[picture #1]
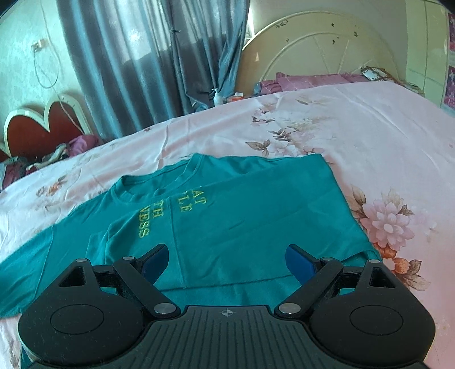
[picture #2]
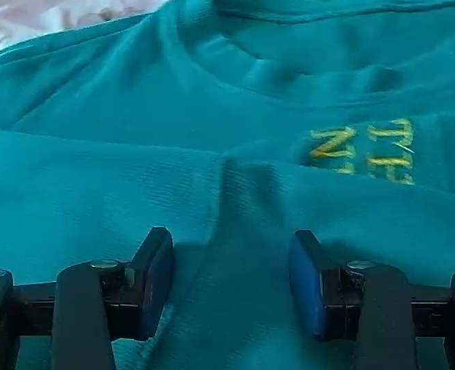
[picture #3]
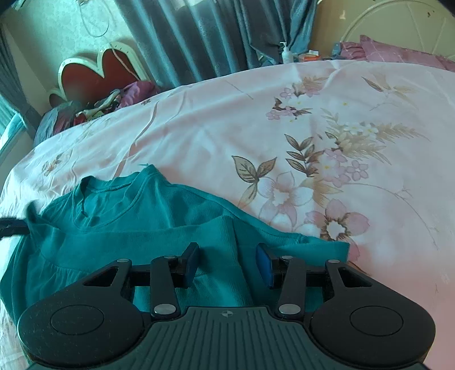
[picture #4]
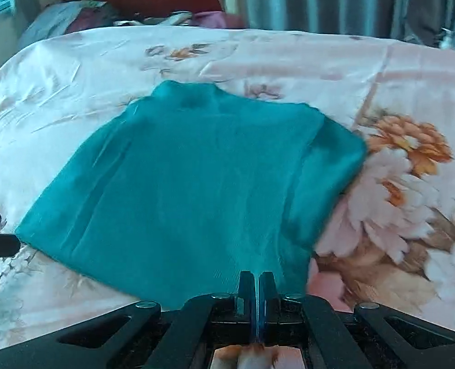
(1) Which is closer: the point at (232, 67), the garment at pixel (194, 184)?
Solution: garment at pixel (194, 184)
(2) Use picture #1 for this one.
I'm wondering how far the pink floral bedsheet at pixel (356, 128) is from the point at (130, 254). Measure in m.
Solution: 0.479
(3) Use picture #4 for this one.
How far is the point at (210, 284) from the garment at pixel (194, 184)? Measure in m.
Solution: 0.092
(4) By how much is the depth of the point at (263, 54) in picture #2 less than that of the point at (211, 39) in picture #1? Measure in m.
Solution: 0.948
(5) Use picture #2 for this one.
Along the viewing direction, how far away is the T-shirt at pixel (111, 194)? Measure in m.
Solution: 0.180
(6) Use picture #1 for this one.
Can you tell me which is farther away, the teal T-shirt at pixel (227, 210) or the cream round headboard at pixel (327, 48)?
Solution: cream round headboard
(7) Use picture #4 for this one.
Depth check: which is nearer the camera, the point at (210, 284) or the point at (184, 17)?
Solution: point at (210, 284)
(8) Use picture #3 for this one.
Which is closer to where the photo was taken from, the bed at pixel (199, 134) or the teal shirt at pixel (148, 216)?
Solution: teal shirt
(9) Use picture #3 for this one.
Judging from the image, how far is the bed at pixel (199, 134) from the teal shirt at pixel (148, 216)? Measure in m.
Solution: 0.126
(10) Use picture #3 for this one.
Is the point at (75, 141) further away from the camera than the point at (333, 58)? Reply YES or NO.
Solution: NO
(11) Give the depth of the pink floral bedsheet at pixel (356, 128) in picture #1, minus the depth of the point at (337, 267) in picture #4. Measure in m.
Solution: 0.160
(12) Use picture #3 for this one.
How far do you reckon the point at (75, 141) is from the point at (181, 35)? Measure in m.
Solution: 1.082
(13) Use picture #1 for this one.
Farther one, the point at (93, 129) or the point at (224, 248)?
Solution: point at (93, 129)
